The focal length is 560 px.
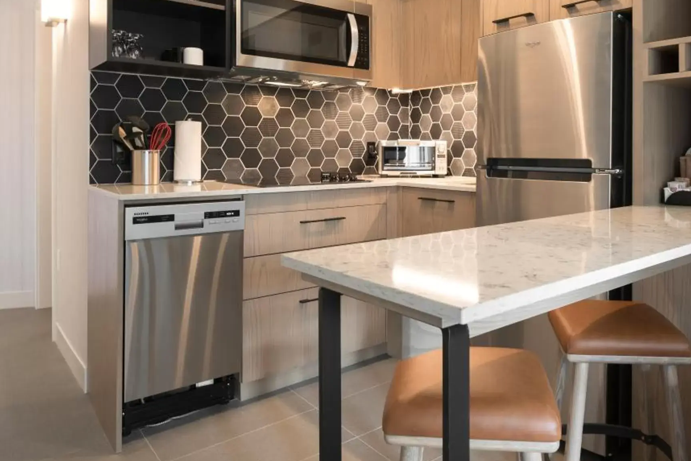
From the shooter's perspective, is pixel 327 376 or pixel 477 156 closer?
pixel 327 376

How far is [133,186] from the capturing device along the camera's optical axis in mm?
2732

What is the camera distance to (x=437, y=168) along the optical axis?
3336mm

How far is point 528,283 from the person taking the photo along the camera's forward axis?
2.66ft

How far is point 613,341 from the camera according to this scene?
52.6 inches

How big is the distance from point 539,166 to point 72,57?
8.05ft

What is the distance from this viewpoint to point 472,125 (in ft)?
10.7

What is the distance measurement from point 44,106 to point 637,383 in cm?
413

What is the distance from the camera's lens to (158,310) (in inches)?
95.4

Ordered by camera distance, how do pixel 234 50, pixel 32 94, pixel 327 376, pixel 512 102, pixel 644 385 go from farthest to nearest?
pixel 32 94 → pixel 234 50 → pixel 512 102 → pixel 644 385 → pixel 327 376

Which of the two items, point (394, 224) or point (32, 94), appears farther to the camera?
point (32, 94)

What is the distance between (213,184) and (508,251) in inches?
78.6

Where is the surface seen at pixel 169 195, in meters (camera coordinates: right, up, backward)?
(-0.67, 0.15, -2.33)

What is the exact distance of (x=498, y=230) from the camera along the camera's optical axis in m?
1.33

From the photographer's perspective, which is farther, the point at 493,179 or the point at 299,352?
the point at 299,352

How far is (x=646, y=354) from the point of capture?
1.33 meters

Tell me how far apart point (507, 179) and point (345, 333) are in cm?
124

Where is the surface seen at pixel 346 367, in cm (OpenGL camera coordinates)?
(3, -71, -307)

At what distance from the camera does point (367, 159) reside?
3.62 meters

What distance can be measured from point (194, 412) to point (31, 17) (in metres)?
3.39

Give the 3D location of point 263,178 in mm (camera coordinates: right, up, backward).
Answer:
(-449, 312, -3341)

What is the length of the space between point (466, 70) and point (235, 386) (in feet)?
6.42

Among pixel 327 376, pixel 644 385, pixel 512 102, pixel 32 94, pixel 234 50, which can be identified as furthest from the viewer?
pixel 32 94
